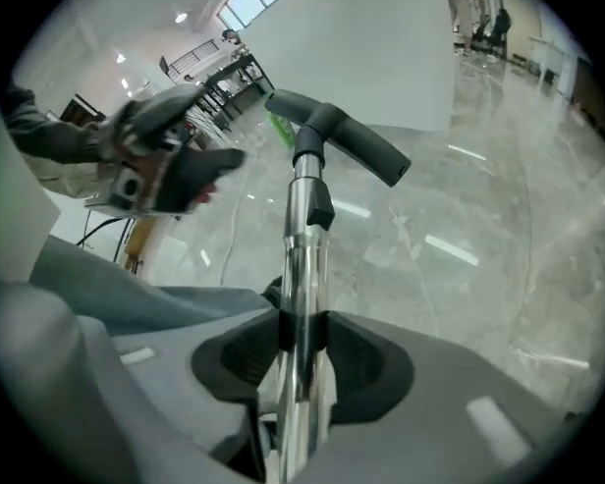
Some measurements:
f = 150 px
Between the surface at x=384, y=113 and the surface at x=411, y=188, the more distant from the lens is the surface at x=384, y=113.
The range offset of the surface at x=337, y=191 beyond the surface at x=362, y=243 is 83 mm.
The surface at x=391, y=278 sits 289 mm from the camera.
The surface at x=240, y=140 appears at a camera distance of 1053 mm.
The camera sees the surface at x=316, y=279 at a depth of 104 mm.
